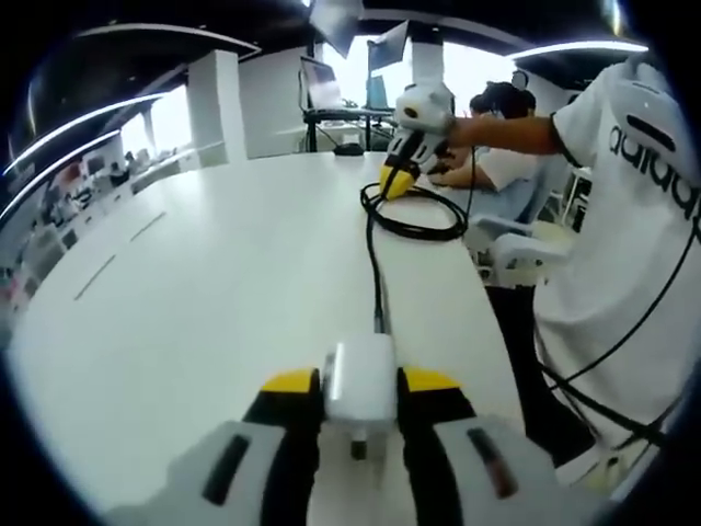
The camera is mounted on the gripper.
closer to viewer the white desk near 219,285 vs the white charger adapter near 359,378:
white charger adapter
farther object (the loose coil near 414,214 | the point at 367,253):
loose coil near 414,214
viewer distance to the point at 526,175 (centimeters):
62
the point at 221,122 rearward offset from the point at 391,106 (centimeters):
181
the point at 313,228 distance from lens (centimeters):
28
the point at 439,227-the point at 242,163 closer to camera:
point at 439,227
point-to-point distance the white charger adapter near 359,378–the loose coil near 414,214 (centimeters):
26
